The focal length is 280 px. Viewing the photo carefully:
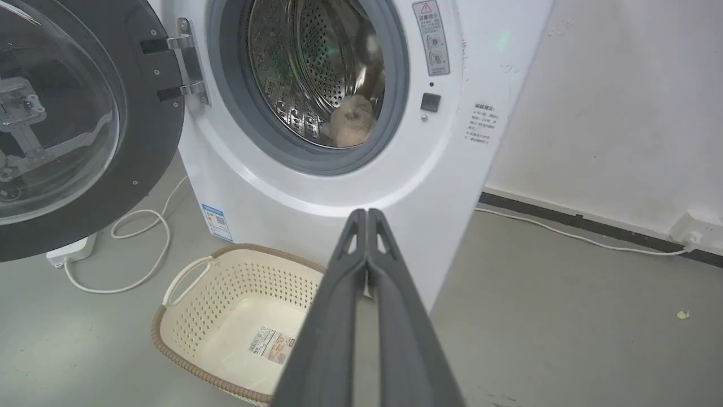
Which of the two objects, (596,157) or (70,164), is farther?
(596,157)

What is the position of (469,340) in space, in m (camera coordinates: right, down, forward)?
(0.244, 0.307, 0.602)

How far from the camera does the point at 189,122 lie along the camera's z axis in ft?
1.77

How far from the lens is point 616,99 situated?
0.68m

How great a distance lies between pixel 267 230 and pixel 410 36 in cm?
49.2

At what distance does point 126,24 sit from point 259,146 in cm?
25.5

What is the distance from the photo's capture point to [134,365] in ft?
1.71

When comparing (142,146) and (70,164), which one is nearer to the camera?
(70,164)

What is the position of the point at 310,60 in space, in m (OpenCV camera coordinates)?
(-0.137, -0.403, 0.779)

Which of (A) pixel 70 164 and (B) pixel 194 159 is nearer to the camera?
(A) pixel 70 164

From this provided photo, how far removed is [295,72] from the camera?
0.76 metres

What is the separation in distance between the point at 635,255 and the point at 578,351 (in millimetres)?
466

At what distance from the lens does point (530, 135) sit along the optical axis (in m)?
0.81

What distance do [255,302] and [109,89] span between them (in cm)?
48.8

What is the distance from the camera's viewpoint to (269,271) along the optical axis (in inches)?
23.68

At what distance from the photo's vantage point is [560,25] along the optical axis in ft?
2.11

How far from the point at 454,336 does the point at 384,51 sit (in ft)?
1.92

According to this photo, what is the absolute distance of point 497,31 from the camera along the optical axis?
27.7 centimetres

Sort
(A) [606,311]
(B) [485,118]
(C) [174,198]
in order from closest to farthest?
(B) [485,118], (A) [606,311], (C) [174,198]

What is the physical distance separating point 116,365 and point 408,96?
2.409 feet

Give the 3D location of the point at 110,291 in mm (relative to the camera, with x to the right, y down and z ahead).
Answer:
(-596, 215, 639)

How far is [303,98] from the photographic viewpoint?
0.77 metres

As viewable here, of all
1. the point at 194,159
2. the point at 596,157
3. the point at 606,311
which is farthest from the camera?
the point at 596,157
